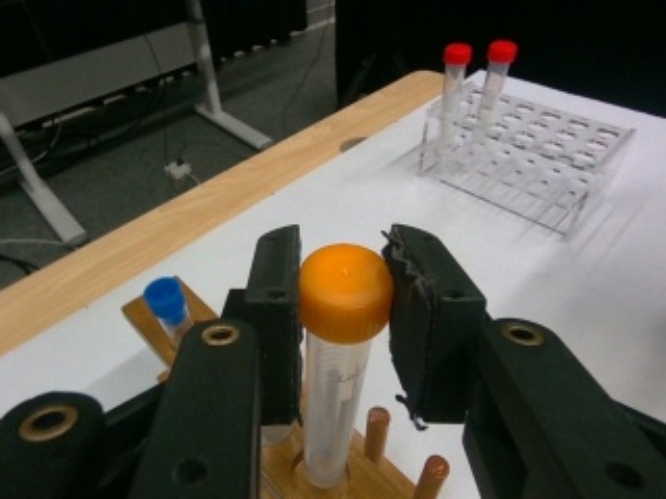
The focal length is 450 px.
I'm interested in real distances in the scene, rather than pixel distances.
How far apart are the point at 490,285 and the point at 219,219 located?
0.263 metres

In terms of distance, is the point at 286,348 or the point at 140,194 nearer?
the point at 286,348

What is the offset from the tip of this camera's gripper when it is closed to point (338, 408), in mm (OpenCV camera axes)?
(0, 35, 6)

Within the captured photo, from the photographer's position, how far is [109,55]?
58.53 inches

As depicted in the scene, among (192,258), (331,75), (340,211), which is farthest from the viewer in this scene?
(331,75)

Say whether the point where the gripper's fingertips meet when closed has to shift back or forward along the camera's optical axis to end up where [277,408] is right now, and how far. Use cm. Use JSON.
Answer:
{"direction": "back", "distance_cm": 3.2}

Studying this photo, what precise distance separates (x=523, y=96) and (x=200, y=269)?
469 millimetres

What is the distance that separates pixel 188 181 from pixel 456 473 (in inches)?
57.50

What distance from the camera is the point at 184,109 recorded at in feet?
6.443

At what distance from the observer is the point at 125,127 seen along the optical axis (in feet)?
6.035

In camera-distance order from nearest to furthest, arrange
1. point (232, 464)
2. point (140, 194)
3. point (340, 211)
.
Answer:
point (232, 464)
point (340, 211)
point (140, 194)

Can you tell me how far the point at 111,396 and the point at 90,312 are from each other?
3.26 inches

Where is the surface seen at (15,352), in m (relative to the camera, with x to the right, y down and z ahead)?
(-0.233, 0.076, 0.315)

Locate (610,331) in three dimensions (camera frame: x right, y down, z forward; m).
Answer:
(0.194, 0.058, 0.328)

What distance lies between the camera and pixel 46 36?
1.582 metres

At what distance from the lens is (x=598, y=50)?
93.3cm

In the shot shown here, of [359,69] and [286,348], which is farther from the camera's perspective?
[359,69]

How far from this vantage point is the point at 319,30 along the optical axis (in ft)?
8.811

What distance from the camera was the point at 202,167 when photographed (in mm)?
1616

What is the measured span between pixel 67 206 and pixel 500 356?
167.4 cm

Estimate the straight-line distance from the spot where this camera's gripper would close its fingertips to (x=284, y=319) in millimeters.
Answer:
38

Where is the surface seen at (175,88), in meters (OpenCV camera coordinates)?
(-0.759, -0.779, 2.129)

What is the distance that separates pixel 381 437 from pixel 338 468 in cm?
5.4

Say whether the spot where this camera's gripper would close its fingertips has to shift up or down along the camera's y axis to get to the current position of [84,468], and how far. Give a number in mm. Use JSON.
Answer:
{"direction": "down", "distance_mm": 19}

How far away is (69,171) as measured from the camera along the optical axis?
162.1 cm

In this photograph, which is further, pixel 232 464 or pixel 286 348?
pixel 286 348

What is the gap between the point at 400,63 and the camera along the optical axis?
1563 mm
